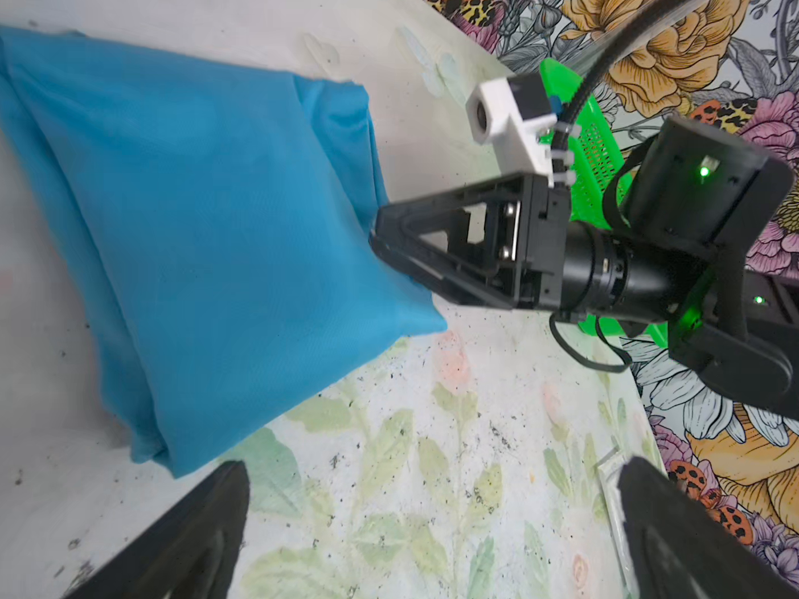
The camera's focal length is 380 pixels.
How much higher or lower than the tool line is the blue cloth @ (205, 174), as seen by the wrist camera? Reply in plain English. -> The blue cloth @ (205, 174) is 41 mm up.
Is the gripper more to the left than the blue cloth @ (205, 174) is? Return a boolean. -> false
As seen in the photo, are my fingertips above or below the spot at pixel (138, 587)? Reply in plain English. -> The fingertips appear above the spot at pixel (138, 587) in the photo.
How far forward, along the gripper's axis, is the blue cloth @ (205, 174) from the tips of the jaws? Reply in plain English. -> 127 mm more.
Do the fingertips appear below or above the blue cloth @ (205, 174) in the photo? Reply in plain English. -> The fingertips appear below the blue cloth @ (205, 174) in the photo.
